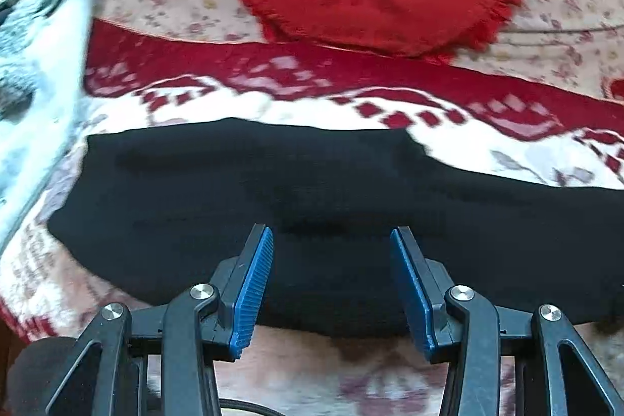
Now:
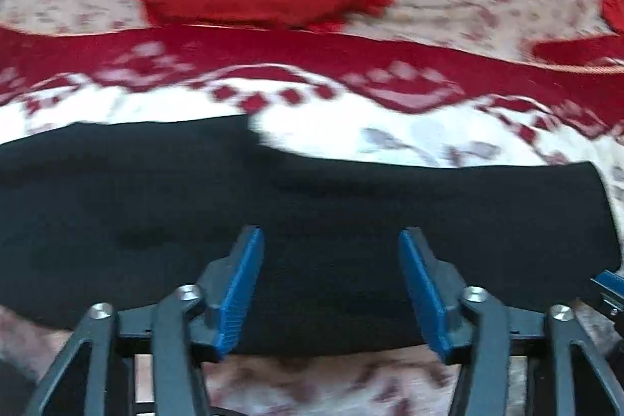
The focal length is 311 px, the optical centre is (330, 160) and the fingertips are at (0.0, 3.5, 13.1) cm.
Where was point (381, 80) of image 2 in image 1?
[498, 110]
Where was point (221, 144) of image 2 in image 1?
[384, 152]
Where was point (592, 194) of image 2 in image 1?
out of view
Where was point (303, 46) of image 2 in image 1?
[430, 75]
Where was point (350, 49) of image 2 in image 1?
[469, 81]
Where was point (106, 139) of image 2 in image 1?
[267, 136]
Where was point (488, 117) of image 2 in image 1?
[583, 148]
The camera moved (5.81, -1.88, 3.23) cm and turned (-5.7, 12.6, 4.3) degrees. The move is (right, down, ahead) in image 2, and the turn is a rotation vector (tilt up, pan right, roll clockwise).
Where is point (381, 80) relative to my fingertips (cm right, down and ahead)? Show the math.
Match in image 1: (498, 110)
Lens distortion: too large to triangulate
Estimated depth ≈ 29.2 cm
Right of the camera ≈ 4.9 cm
Down from the camera ≈ -7.8 cm
From the fingertips = (right, down, depth) - fingertips = (4.9, -7.8, 29.2) - (0.0, 3.5, 13.1) = (4.9, -11.3, 16.1) cm
Would the fingertips close on that exact spot? no
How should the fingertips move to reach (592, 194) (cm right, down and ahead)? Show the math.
Match in image 1: out of view, so can't triangulate
Estimated depth ≈ 20.6 cm
Right of the camera ≈ 23.8 cm
Down from the camera ≈ 3.1 cm
From the fingertips = (right, down, depth) - fingertips = (23.8, 3.1, 20.6) - (0.0, 3.5, 13.1) = (23.8, -0.4, 7.5) cm
Would the fingertips close on that exact spot? no
